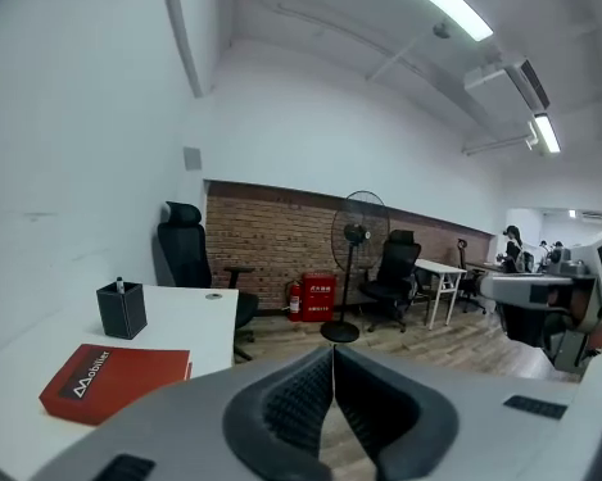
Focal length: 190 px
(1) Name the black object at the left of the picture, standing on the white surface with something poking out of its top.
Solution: A black pen holder.
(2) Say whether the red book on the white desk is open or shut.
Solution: The red book is shut.
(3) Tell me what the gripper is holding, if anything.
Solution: Nothing, it's empty.
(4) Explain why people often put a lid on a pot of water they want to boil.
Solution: A lid keeps the heat in, so the water boils sooner.
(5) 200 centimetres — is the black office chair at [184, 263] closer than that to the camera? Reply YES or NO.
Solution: YES
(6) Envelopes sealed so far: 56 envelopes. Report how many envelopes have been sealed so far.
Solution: 56 envelopes
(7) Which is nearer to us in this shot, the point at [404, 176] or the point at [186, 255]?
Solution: the point at [186, 255]
